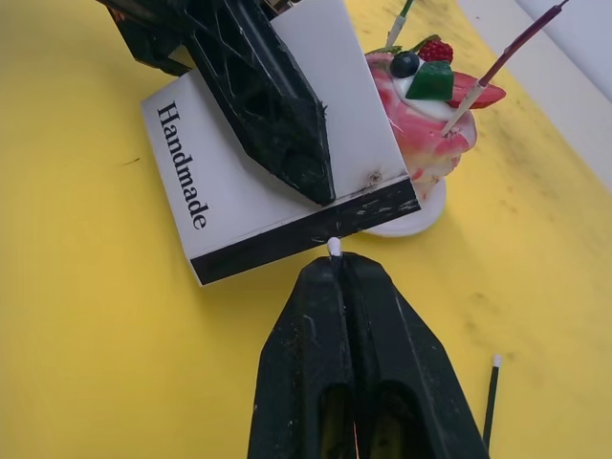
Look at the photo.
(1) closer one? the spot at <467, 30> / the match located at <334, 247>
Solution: That's the match located at <334, 247>.
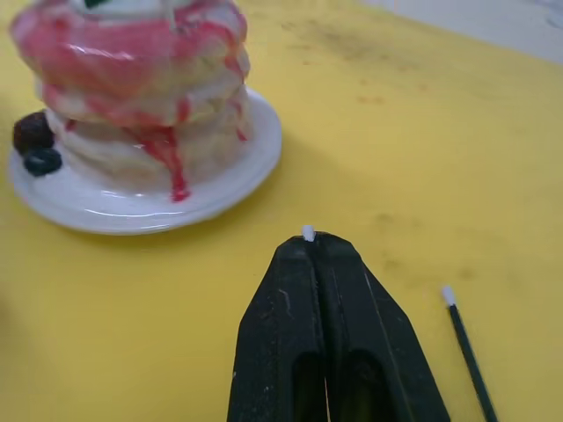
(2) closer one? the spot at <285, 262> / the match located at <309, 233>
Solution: That's the spot at <285, 262>.
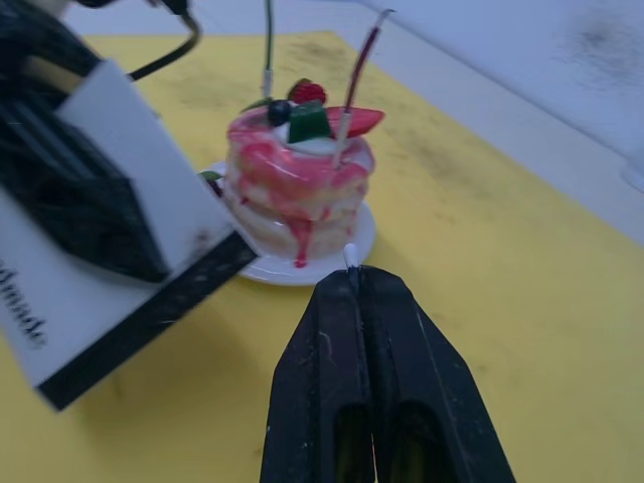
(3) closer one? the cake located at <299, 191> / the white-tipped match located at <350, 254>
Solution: That's the white-tipped match.
